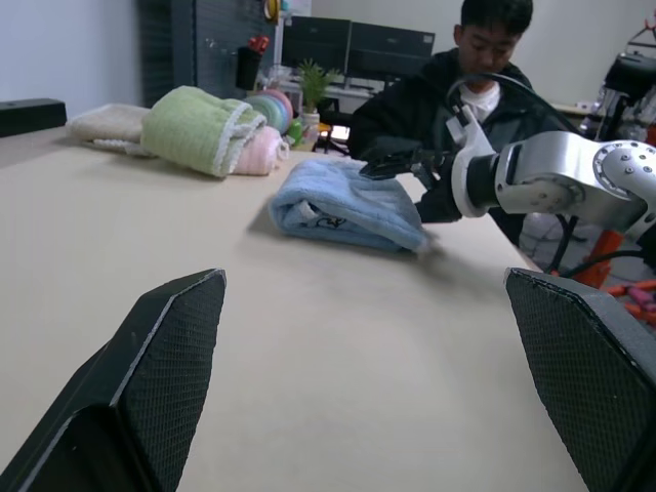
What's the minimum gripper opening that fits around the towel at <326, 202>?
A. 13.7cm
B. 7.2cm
A
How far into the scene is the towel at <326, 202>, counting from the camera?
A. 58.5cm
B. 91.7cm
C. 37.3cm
C
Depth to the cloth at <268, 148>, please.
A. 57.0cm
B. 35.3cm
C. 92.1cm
A
